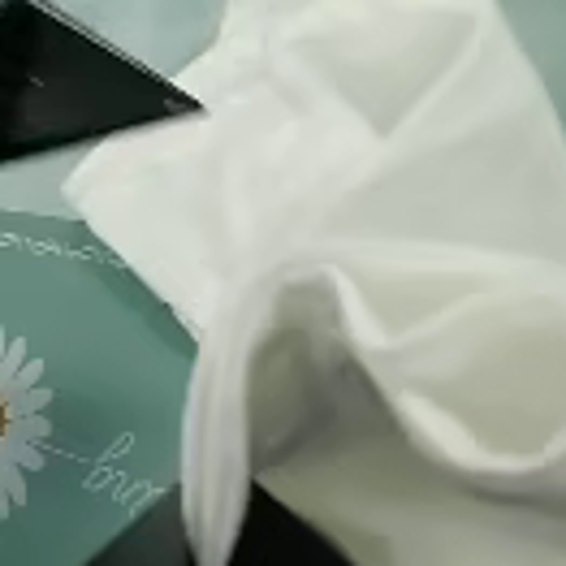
Question: From this vantage point, how far off is pixel <23, 481>?
[A] 0.570 m [B] 0.810 m
Answer: [A]

Question: Find the real distance, not the image one, between pixel <23, 481> and pixel <88, 235>.
[A] 0.150 m [B] 0.255 m
Answer: [A]

Question: Tell me the distance between pixel <15, 356> and pixel <10, 283>.
[A] 0.047 m [B] 0.085 m
Answer: [A]

